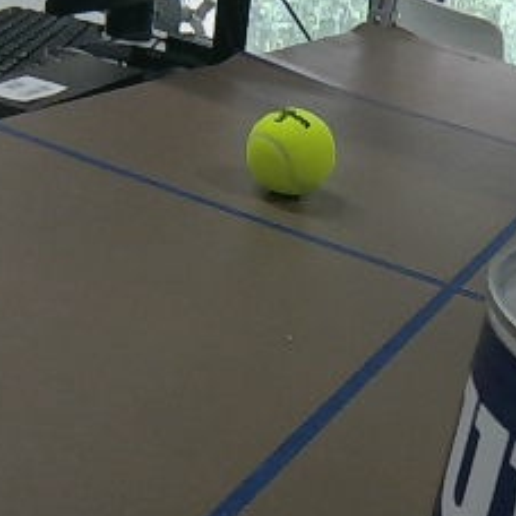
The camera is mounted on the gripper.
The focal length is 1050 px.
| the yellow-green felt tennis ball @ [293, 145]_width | 6.7 cm |
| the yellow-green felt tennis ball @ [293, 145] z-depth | 78.3 cm |
